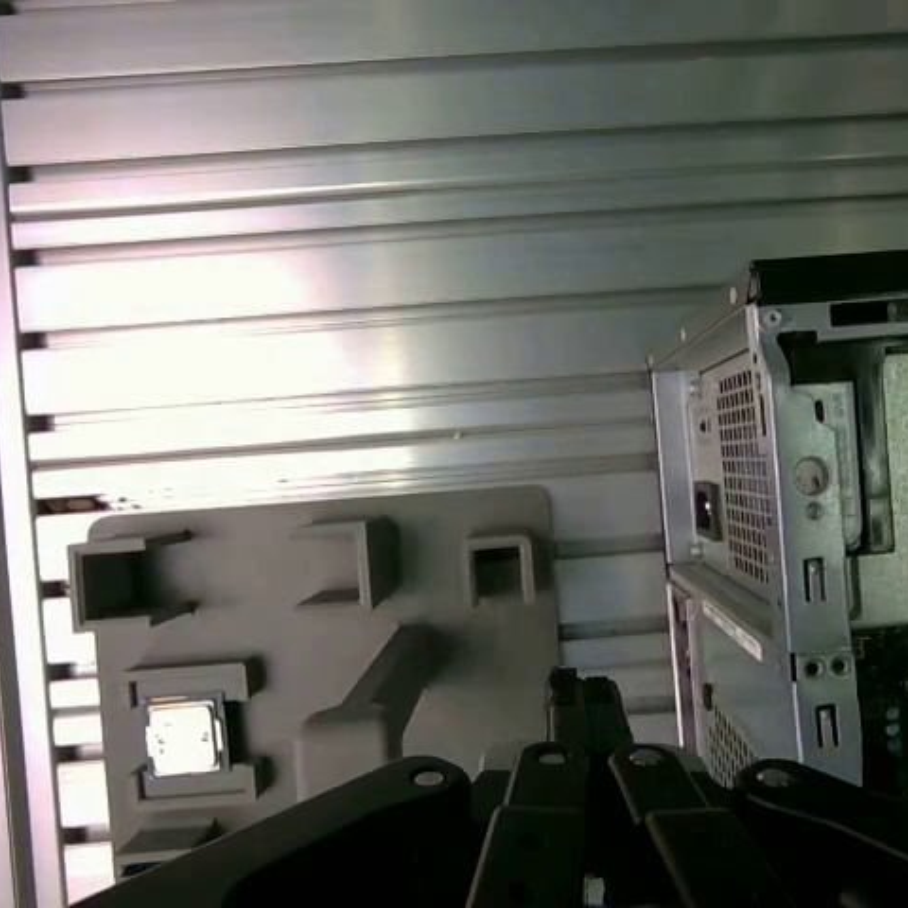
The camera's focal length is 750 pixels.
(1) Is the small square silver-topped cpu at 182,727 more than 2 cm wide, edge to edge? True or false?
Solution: true
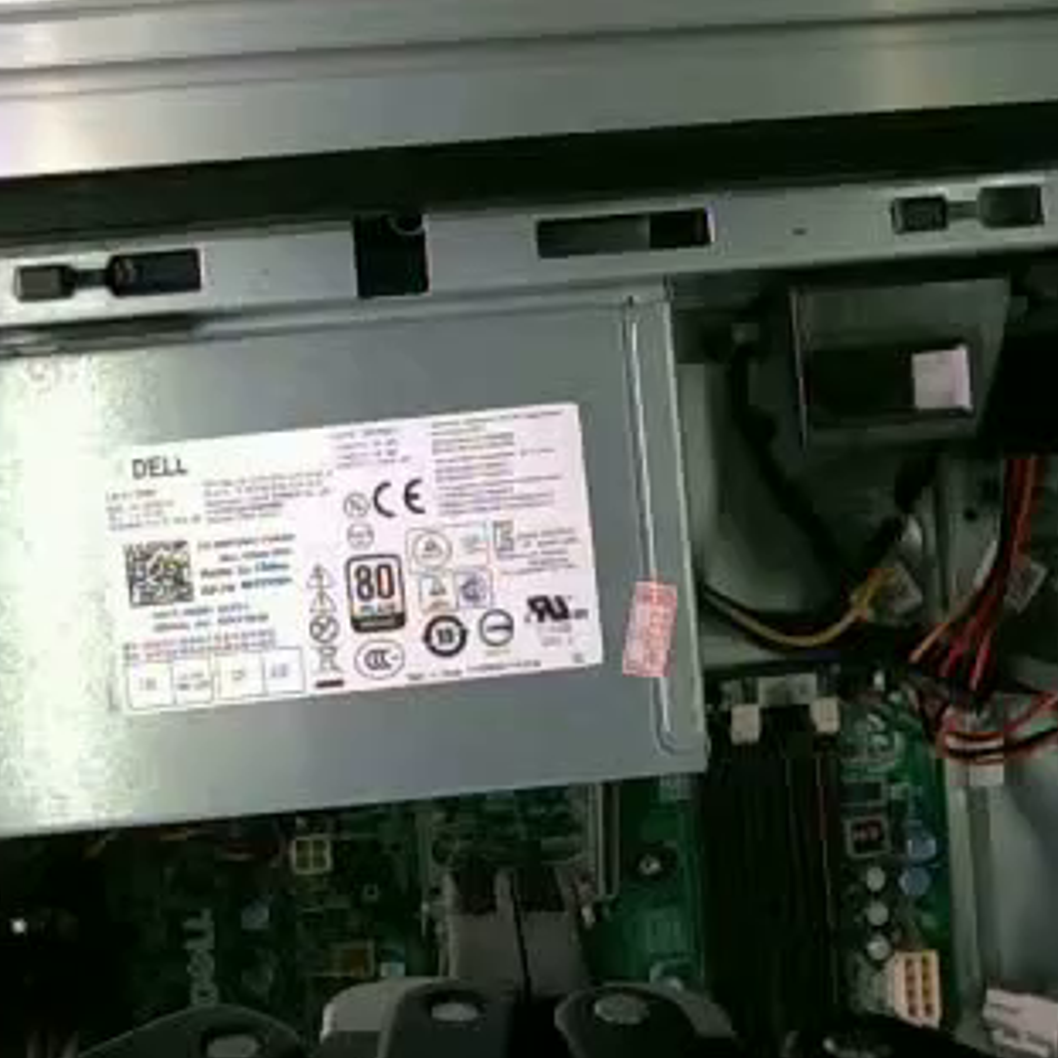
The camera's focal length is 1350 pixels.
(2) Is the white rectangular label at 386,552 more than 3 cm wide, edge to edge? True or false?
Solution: true
